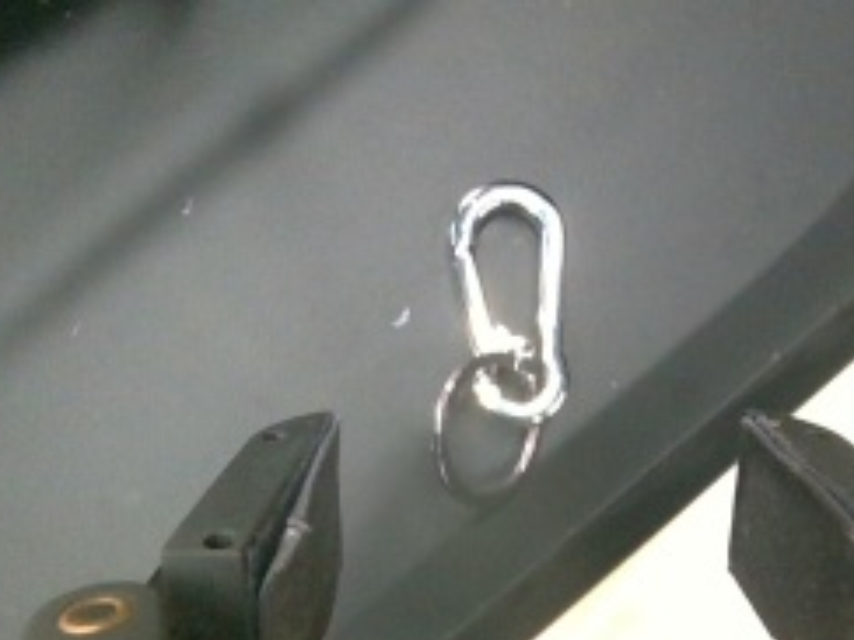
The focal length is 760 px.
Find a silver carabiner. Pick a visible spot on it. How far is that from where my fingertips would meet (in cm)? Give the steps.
Where the fingertips would meet: at (530, 470), depth ≈ 11.4 cm
Silver carabiner: at (495, 201), depth ≈ 15.7 cm
Forward = object depth − fingertip depth = 15.7 − 11.4 = 4.3 cm
Right of the fingertips ≈ -0.4 cm
Down from the fingertips ≈ -5.3 cm
Straight-line distance = √(forward² + right² + down²) = √(4.3² + (-0.4)² + (-5.3)²) = 6.8 cm
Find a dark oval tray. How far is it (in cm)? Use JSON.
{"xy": [85, 208], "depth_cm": 15.0}
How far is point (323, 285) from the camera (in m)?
0.154
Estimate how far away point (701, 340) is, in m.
0.160
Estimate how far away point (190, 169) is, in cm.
15.2
